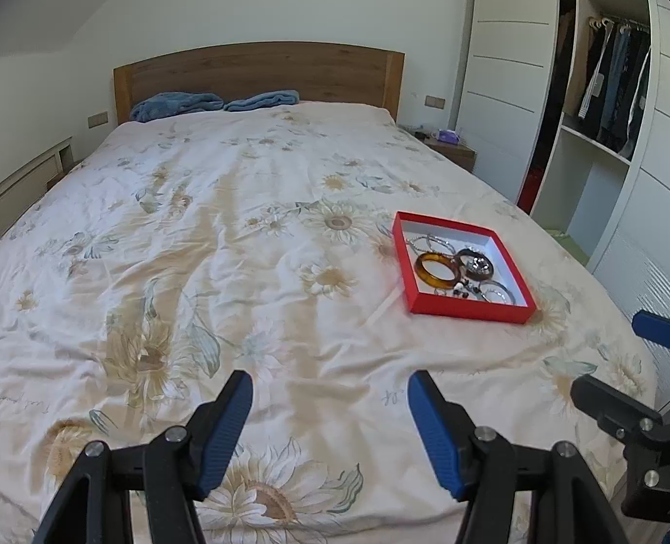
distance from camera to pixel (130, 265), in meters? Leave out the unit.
0.389
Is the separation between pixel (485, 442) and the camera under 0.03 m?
no
